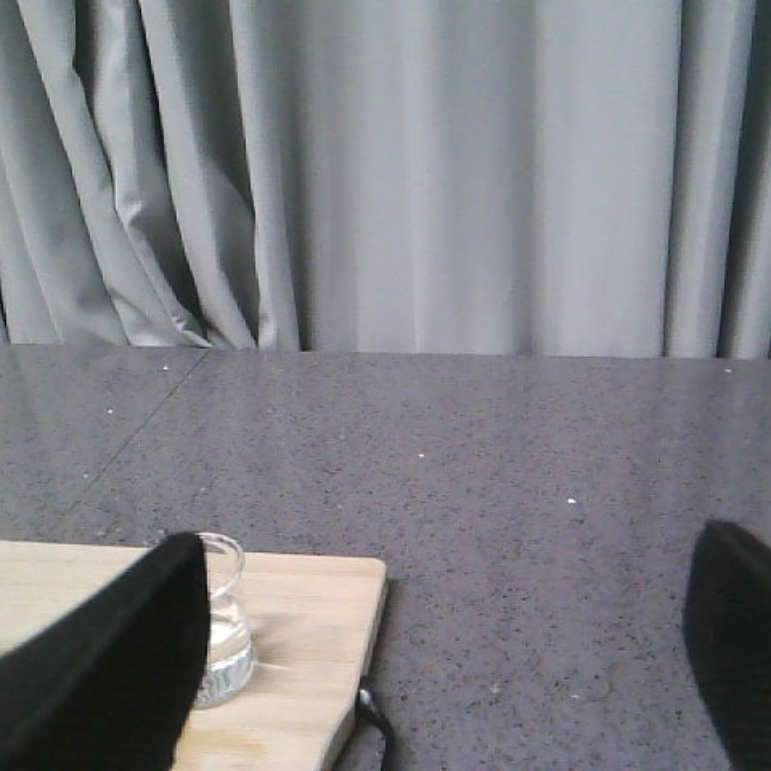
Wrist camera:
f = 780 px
Question: From the camera's perspective, does the wooden cutting board at (314, 606) sit right or left of the hand?
Answer: Left.

Question: Does shifting the gripper rightward move it away from the cup? (Y/N)
Answer: Y.

